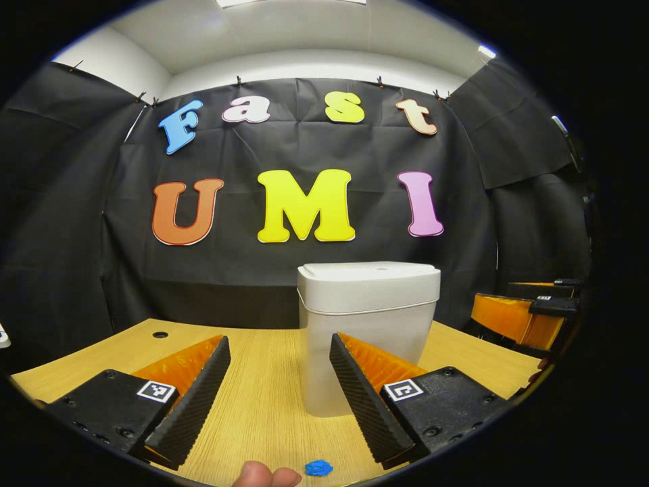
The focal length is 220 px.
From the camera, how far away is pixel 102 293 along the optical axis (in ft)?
1.496

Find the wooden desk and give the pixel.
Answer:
(259, 406)

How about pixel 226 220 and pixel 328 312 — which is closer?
pixel 328 312

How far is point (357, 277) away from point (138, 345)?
1.939 ft

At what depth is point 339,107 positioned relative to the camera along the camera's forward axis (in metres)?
0.793

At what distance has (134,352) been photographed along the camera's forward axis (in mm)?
309

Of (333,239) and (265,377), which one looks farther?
(333,239)

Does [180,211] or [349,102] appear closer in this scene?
[180,211]

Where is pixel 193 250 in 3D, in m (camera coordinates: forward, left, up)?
(0.618, 0.428, -0.025)

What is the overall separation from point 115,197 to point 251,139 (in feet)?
2.017

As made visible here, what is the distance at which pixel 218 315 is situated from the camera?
606mm

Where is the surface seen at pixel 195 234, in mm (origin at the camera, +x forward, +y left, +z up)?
(631, 431, 38)

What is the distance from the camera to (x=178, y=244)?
612 mm

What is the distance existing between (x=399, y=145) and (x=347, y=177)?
0.321 meters

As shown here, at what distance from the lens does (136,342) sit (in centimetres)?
35.5

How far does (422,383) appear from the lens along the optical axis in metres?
0.071

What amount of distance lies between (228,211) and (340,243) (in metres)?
0.394

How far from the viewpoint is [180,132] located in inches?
25.66
